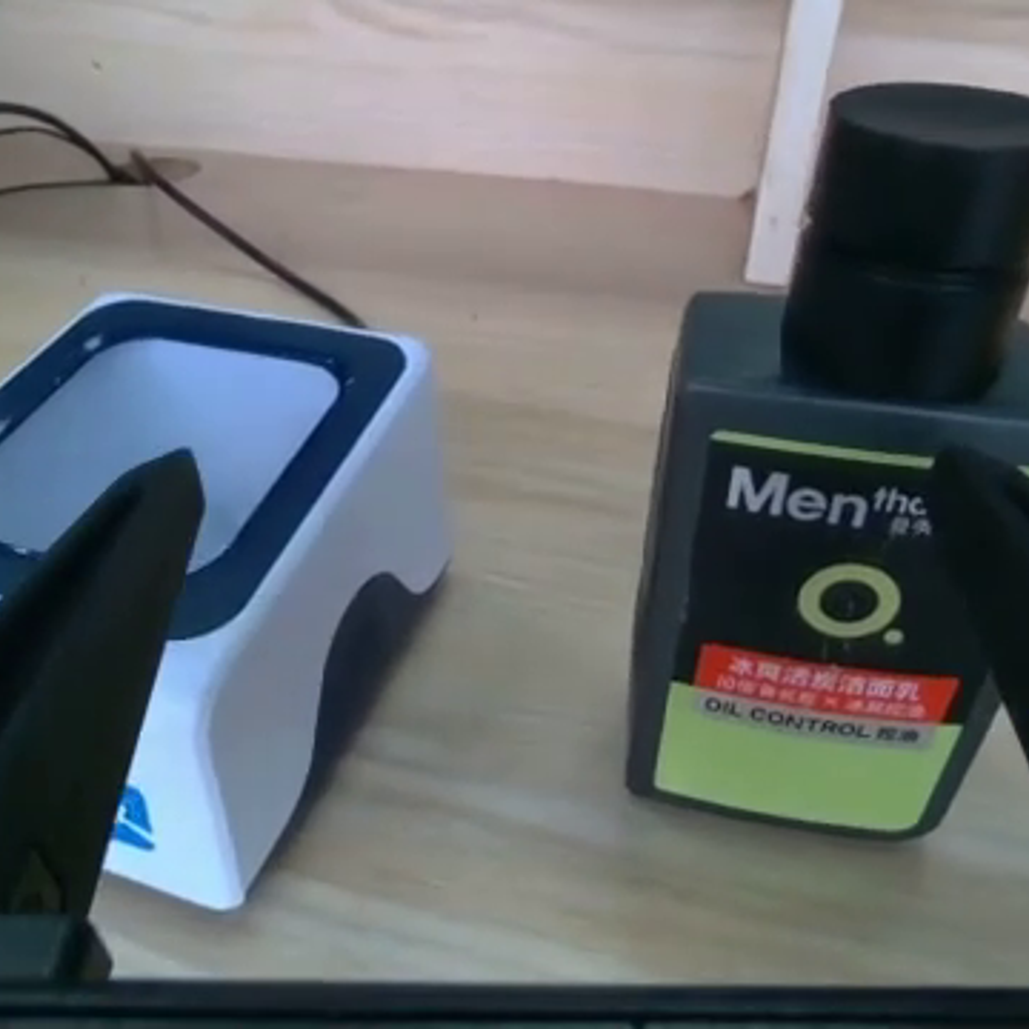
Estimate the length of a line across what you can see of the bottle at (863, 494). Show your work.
Physical span ≈ 13.4 cm
Endpoints: (757, 818), (996, 93)
Span in the image = sqrt((996 - 757)^2 + (818 - 93)^2) = 763 px
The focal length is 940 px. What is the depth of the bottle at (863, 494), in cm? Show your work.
Distance from the camera = focal length * physical span / span in the image = 940 * 13.4 / 763 = 16.5 cm
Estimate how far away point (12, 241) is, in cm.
44.2
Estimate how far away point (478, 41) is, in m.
0.471
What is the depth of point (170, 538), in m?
0.110
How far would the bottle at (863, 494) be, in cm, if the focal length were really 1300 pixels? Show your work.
Distance from the camera = focal length * physical span / span in the image = 1300 * 13.4 / 763 = 22.8 cm
